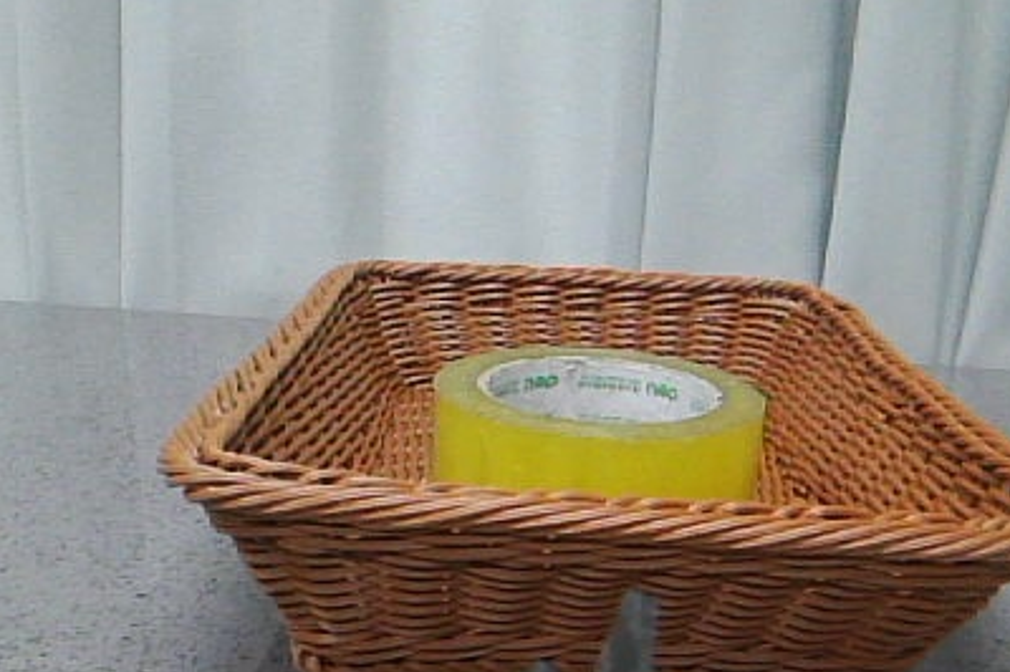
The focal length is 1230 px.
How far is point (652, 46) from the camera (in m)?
0.725
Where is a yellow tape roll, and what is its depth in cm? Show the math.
Pixel: (569, 435)
Opposite edges: (436, 411), (761, 430)
Span in pixels = sqrt((761 - 436)^2 + (430 - 411)^2) = 326 px
Actual span ≈ 10.3 cm
Distance from the camera = focal length * actual span / span in pixels = 1230 * 10.3 / 326 = 38.9 cm
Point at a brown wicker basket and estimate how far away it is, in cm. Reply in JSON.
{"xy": [867, 600], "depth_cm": 32.0}
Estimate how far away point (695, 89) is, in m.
0.737
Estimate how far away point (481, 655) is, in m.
0.337
